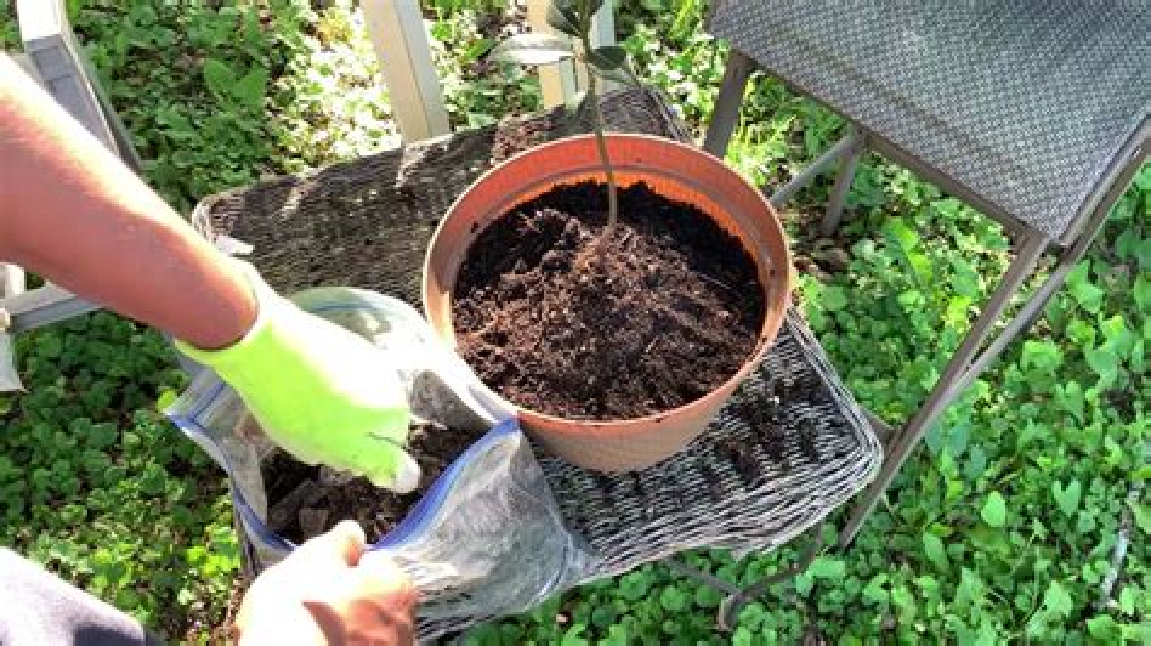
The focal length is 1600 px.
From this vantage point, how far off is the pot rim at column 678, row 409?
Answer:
113.4 centimetres
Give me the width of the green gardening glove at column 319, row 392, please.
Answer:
9.5 centimetres
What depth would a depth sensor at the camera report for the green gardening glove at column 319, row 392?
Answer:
112.4 centimetres
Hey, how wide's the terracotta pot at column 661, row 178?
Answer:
26.6 centimetres
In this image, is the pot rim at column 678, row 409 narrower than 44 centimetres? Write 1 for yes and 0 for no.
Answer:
1
